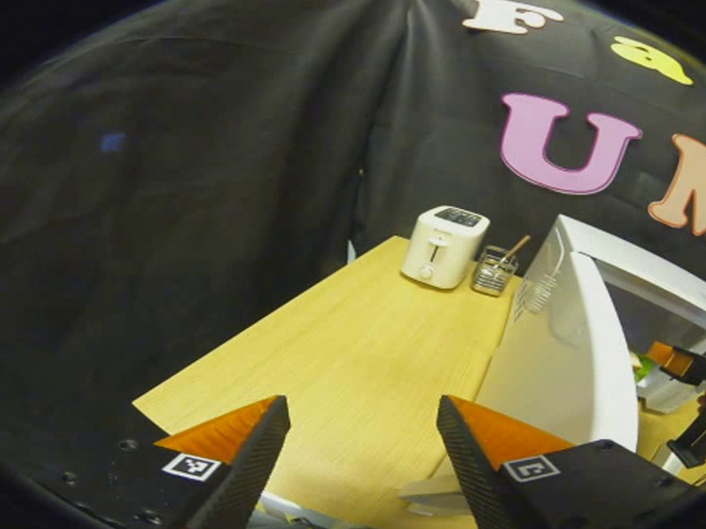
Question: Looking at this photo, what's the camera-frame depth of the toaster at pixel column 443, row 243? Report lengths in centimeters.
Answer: 54.7 centimeters.

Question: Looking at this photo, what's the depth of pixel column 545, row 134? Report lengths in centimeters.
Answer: 54.8 centimeters.

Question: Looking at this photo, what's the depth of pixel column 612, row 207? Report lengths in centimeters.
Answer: 51.3 centimeters.

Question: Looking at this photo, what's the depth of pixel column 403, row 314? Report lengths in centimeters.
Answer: 51.9 centimeters.

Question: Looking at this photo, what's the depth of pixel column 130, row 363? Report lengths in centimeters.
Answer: 44.1 centimeters.

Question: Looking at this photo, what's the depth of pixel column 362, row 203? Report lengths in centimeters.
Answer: 84.1 centimeters.

